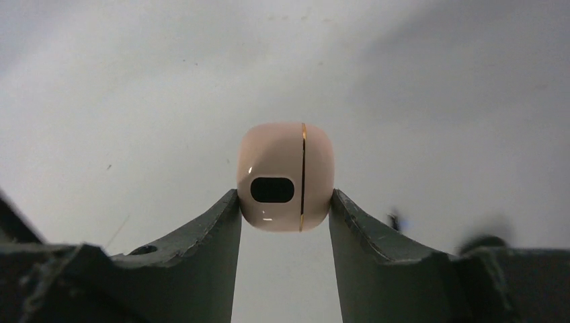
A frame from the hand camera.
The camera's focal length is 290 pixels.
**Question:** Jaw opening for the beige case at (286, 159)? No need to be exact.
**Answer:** 4 cm

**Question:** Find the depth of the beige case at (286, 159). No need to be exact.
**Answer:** 12 cm

